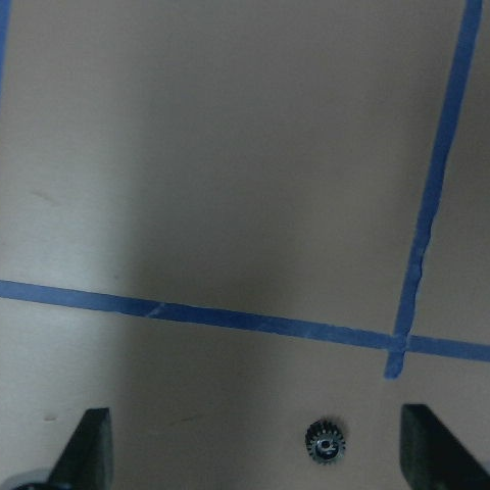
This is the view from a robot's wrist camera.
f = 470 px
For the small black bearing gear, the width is 2.2 centimeters.
